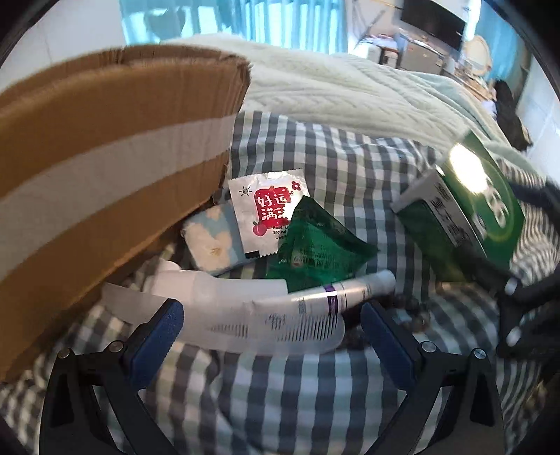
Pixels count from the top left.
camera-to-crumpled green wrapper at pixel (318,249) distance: 146 millimeters
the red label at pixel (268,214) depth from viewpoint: 157 millimeters
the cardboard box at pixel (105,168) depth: 68 millimeters
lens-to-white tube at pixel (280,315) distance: 122 millimeters
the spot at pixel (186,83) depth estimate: 76 millimeters
